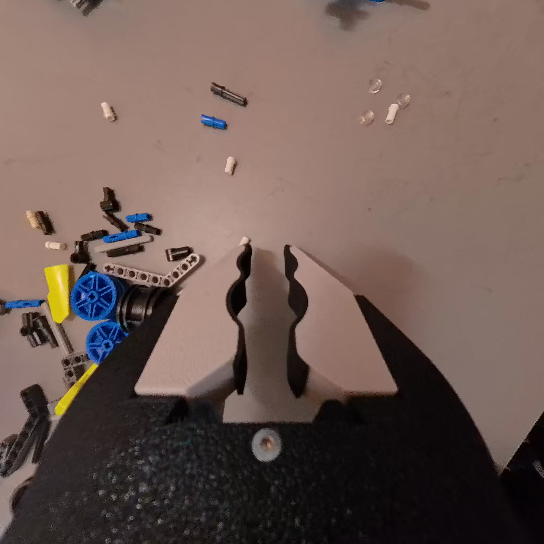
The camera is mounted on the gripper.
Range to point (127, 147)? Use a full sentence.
Point (127, 147) has a depth from the camera of 0.169 m.
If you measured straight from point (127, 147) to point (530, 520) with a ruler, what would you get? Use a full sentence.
Taking depth into account, point (127, 147) and point (530, 520) are 0.395 m apart.
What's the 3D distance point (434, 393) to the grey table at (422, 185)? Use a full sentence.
Point (434, 393) and the grey table at (422, 185) sit about 0.142 m from each other.
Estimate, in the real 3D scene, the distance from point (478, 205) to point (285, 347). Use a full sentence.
The 3D distance between point (478, 205) and point (285, 347) comes to 0.155 m.
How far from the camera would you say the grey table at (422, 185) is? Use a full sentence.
The estimated depth of the grey table at (422, 185) from the camera is 0.162 m.
